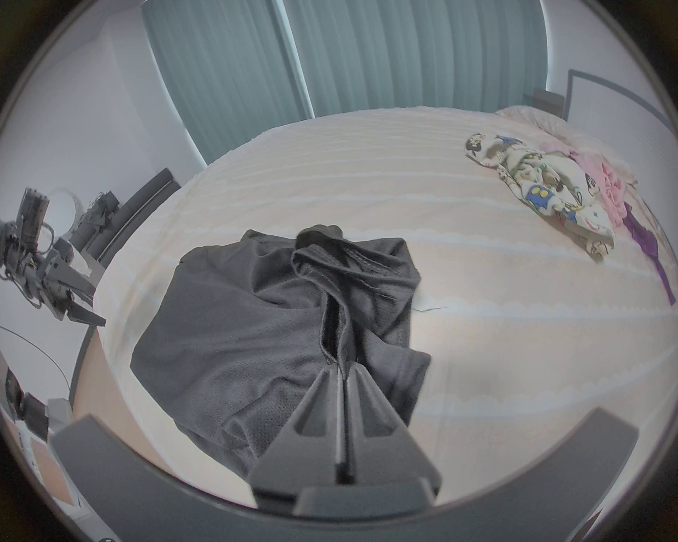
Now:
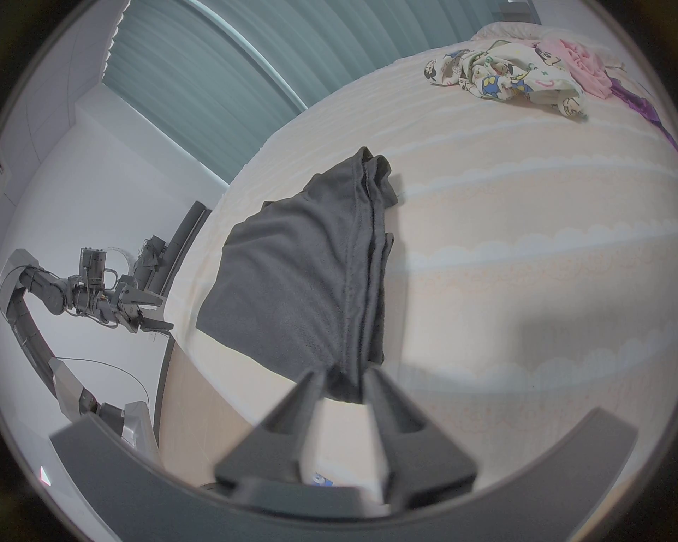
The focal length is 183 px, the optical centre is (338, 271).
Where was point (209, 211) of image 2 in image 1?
[175, 185]
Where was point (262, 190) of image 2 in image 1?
[244, 197]
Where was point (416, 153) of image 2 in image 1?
[460, 253]
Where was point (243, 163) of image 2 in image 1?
[228, 146]
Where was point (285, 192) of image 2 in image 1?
[275, 222]
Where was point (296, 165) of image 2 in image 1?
[295, 185]
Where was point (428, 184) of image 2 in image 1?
[473, 307]
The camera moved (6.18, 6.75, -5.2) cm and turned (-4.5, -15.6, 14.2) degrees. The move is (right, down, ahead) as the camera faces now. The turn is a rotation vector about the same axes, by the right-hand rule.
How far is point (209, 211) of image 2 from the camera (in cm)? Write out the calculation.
Match in image 1: (175, 185)
Lens distortion: too large to triangulate
Depth ≈ 194.6 cm
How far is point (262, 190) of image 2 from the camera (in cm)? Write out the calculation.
Match in image 1: (244, 197)
Lens distortion: too large to triangulate
Depth ≈ 43.0 cm
